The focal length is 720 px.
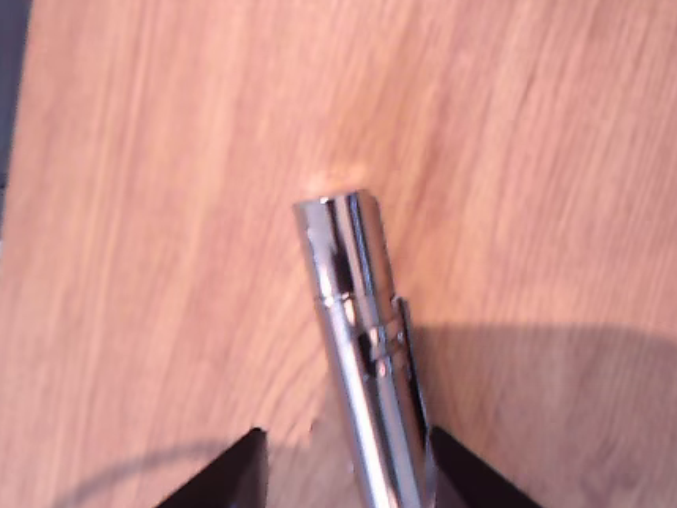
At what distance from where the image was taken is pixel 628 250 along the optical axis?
0.162 metres

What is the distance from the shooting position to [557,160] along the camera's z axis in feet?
0.529

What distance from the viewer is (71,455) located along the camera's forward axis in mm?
183

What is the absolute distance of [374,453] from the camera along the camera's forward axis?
0.508ft

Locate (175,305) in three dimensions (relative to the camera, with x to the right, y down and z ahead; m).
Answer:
(-0.040, 0.013, 0.175)

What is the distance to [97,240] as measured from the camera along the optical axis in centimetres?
17.6

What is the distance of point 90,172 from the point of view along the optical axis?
0.174 meters

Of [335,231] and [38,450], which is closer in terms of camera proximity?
[335,231]

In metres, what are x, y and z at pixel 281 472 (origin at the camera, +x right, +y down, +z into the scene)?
(-0.014, 0.055, 0.177)

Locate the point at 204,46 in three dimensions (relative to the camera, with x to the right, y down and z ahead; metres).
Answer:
(-0.031, -0.047, 0.167)

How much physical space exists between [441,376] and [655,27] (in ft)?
0.292

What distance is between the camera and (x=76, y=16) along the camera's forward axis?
17.0 centimetres

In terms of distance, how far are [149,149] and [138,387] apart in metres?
0.059

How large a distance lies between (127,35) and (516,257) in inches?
4.06

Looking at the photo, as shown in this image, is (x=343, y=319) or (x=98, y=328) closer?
(x=343, y=319)

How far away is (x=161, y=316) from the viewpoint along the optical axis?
176 millimetres

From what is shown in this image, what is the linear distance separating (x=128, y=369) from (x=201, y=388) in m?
0.019

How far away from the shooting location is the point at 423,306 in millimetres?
168

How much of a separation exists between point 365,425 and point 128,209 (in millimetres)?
77

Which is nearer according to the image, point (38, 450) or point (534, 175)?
point (534, 175)

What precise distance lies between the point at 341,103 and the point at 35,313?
92 millimetres
